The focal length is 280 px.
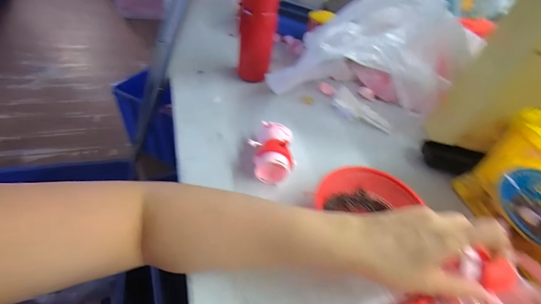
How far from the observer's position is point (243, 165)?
40.0cm

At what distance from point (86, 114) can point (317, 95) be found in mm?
1632

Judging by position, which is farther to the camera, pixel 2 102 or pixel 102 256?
pixel 2 102

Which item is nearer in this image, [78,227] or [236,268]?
[78,227]

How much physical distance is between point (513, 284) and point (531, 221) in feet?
0.346

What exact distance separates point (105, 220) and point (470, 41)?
55.9 centimetres

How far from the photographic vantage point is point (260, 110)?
0.533 m

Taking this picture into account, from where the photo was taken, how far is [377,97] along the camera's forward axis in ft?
1.976

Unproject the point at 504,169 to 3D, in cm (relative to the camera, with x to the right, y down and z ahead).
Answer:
(30.7, 2.3, 36.1)

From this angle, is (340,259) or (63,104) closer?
(340,259)

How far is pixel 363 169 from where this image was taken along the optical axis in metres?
0.377

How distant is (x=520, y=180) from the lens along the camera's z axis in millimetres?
339

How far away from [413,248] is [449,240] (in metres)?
0.032

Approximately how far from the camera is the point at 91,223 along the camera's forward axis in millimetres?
234

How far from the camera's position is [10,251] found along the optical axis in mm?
190

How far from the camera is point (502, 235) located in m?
0.241

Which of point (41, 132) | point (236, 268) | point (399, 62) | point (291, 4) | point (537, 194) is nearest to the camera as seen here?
point (236, 268)

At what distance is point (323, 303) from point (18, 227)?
262mm

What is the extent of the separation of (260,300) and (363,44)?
1.300 ft

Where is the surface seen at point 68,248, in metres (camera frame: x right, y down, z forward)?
(-0.159, 0.076, 0.218)

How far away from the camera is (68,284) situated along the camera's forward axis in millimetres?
245

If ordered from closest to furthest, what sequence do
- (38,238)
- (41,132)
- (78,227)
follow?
1. (38,238)
2. (78,227)
3. (41,132)

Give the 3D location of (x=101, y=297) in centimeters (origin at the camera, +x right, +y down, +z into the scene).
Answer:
(-54.6, 47.0, 89.1)
